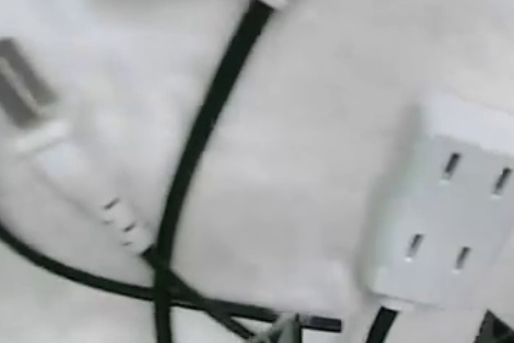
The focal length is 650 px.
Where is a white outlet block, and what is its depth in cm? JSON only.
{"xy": [449, 219], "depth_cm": 15.4}
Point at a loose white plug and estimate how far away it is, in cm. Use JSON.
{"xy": [23, 105], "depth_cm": 13.8}
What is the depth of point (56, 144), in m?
0.145
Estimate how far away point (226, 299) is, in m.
0.174
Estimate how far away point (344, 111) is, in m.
0.142
